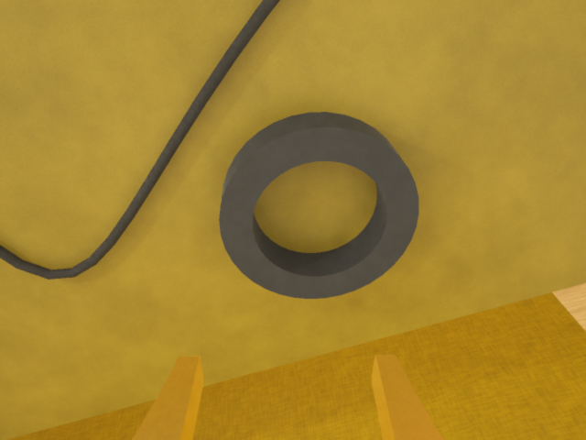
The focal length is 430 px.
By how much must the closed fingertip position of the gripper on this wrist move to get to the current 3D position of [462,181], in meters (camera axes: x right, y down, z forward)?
(0.105, -0.069, 0.130)

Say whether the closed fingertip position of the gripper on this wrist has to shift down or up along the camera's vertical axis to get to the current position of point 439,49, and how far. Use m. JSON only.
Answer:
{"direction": "up", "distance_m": 0.132}

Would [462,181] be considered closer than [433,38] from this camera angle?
No

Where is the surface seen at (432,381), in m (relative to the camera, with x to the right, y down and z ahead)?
(0.171, 0.198, 0.529)

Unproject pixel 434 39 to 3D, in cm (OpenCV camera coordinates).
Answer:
(7.1, -9.1, 21.8)

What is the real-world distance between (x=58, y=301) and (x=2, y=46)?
0.527ft

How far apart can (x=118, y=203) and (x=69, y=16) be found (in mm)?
100

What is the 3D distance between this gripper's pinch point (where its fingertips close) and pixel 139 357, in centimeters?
22.8

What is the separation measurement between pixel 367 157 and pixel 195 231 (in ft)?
0.38

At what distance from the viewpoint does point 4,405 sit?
0.34 meters

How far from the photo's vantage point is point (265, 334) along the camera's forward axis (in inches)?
12.55

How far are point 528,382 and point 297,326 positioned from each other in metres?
0.34

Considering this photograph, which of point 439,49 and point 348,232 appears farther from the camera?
point 348,232

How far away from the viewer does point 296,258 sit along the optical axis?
27.5cm

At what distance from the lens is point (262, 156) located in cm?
21.8

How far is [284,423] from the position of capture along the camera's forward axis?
54.3 cm

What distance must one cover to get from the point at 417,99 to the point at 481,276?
0.14 meters

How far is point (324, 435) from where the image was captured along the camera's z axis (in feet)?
1.69

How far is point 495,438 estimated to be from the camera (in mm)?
455

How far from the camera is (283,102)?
9.01 inches

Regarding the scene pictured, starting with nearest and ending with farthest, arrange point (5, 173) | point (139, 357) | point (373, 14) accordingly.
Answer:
point (373, 14) < point (5, 173) < point (139, 357)

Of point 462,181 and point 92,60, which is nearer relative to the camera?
point 92,60

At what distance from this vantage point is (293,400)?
0.57 metres

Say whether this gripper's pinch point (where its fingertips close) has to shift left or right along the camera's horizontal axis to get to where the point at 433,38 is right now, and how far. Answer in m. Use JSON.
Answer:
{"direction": "right", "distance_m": 0.072}

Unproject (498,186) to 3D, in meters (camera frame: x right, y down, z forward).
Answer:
(0.127, -0.021, 0.266)

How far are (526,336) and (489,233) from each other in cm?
33.2

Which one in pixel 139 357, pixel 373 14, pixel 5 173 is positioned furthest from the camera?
pixel 139 357
